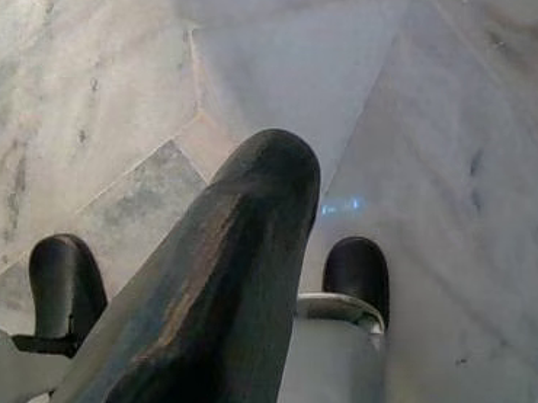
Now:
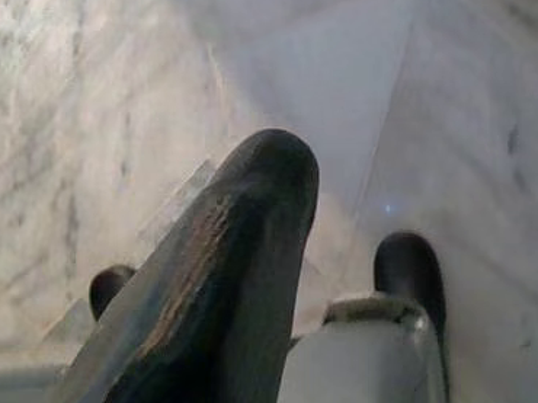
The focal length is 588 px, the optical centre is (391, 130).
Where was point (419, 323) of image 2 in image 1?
[376, 328]
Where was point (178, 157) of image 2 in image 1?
[141, 133]
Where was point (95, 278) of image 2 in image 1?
[37, 245]
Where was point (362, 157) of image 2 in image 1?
[328, 159]
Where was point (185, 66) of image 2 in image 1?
[162, 42]
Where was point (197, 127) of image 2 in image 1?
[165, 105]
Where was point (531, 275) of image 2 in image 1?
[475, 295]
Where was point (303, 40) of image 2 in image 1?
[286, 34]
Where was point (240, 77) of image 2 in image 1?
[217, 62]
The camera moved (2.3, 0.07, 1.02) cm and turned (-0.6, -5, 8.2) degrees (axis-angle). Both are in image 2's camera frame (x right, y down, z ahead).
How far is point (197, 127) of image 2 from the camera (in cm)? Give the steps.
Match in image 1: (165, 105)
Lens distortion: small
Without the rotation = (165, 105) rotated by (0.6, 5, -8.2) degrees = (220, 128)
Parallax in x = 220 - 197 = 23 px
Pixels from centre = 220 - 391 = -171 px
Depth = (focal length * move right - pixels from centre * move ahead) / parallax = (588 * 2.3 - (-171) * 1.02) / 23 = (1352.4 - (-174.42)) / 23 = 1526.82 / 23 = 66.4 cm
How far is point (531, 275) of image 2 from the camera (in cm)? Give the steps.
Match in image 1: (475, 295)
Lens distortion: small
Without the rotation = (475, 295) rotated by (0.6, 5, -8.2) degrees = (550, 274)
Parallax in x = 550 - 531 = 19 px
Pixels from centre = 550 - 391 = 159 px
Depth = (focal length * move right - pixels from centre * move ahead) / parallax = (588 * 2.3 - 159 * 1.02) / 19 = (1352.4 - 162.18) / 19 = 1190.22 / 19 = 62.6 cm
